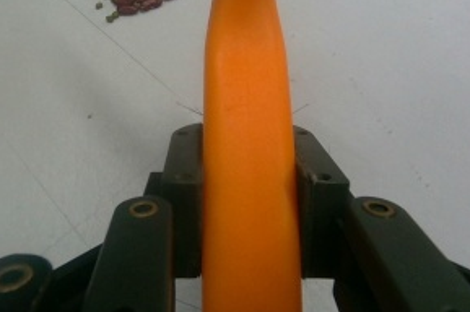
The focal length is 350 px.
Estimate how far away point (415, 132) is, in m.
0.205
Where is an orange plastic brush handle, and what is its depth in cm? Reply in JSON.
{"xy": [252, 275], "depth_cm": 7.5}
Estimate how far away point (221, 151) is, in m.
0.086
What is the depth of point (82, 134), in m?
0.207
